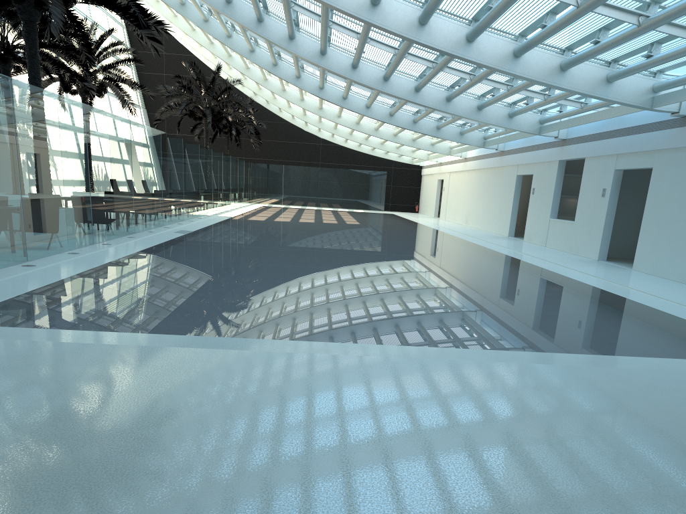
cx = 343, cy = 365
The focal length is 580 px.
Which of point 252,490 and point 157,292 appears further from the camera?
point 157,292

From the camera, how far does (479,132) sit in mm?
23011

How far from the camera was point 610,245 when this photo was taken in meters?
16.2

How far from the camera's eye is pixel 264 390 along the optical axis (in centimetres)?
415

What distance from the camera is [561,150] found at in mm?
17681

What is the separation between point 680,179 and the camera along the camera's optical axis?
1190 centimetres

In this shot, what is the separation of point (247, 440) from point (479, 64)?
34.8 feet

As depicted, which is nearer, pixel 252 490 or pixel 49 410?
pixel 252 490

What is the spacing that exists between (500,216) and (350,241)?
9383 millimetres

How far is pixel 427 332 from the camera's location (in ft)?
20.9

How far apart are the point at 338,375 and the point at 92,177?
31.0 feet

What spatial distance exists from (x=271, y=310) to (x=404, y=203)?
36962 mm

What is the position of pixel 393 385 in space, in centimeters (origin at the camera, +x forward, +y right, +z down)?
(443, 38, 15)

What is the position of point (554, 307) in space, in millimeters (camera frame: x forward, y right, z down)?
(8368, 3028, -833)

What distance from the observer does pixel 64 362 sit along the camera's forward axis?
449 centimetres

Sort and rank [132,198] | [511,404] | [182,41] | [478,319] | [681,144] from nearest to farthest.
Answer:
[511,404] → [478,319] → [681,144] → [132,198] → [182,41]

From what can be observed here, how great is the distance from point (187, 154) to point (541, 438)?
63.5ft

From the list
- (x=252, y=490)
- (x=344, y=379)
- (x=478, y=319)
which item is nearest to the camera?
(x=252, y=490)

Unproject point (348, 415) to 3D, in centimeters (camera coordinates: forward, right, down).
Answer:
(379, 4, 33)

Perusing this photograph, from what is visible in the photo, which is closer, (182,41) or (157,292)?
(157,292)

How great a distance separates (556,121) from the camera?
17293mm

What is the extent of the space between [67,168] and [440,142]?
2203cm

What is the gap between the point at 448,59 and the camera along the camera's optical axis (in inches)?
500
